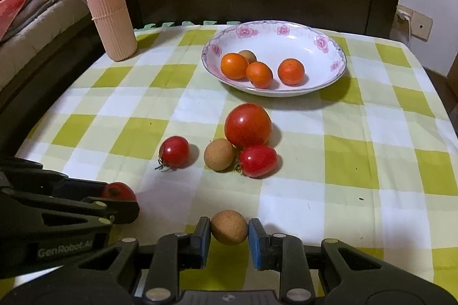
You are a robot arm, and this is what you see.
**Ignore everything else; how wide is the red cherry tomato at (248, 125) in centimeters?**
4.3

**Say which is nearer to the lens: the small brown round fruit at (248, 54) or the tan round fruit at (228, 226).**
tan round fruit

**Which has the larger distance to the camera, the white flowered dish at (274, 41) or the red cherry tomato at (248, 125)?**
white flowered dish

